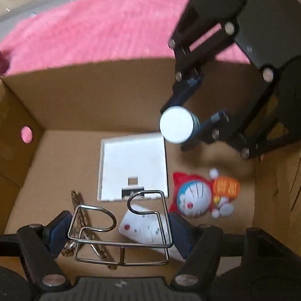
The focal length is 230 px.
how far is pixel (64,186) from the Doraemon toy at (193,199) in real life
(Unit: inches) ~7 in.
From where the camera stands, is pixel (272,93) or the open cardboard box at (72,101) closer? Pixel (272,93).
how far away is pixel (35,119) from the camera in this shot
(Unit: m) ~0.32 m.
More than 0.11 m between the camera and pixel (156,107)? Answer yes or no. Yes.
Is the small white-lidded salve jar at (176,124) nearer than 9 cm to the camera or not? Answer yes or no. No.
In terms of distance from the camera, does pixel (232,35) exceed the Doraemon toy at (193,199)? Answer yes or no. No.
